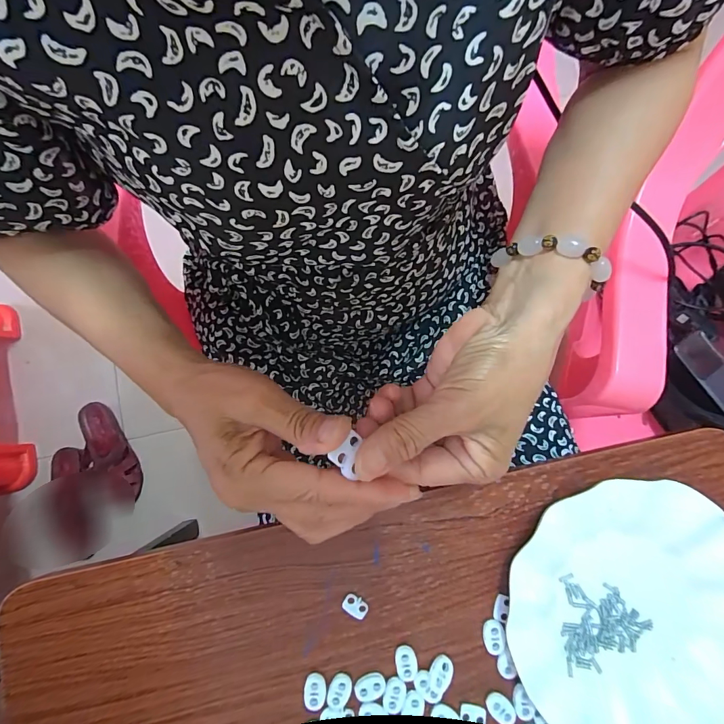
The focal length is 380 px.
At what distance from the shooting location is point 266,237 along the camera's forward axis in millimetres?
218

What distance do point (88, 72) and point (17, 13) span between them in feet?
0.08

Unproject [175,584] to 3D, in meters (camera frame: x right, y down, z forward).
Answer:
(-0.142, 0.170, 0.291)

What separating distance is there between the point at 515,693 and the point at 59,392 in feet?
3.33

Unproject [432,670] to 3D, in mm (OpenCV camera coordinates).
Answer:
(52, 225, 278)

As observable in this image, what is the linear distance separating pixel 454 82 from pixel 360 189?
0.06 m

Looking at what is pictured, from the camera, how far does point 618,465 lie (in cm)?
30.3

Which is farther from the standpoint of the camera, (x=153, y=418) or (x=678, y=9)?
(x=153, y=418)

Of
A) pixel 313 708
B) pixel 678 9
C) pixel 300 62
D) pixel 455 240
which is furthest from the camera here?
pixel 455 240

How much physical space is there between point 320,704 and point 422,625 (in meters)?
0.09

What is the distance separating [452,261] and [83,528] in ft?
2.70

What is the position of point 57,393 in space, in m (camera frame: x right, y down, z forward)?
(-0.693, 0.072, 0.869)

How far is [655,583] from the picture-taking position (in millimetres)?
289

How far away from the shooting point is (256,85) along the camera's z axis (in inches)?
6.10

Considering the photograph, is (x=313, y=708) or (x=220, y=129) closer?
(x=220, y=129)

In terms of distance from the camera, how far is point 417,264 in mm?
333

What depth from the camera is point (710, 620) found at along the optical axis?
286 mm

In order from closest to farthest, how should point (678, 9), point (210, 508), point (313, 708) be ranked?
point (678, 9) → point (313, 708) → point (210, 508)

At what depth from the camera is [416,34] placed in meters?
0.14

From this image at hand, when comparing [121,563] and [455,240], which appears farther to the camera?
[455,240]

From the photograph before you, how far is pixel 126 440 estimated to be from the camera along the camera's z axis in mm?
803

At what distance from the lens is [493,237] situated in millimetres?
439

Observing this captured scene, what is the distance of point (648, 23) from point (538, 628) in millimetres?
386
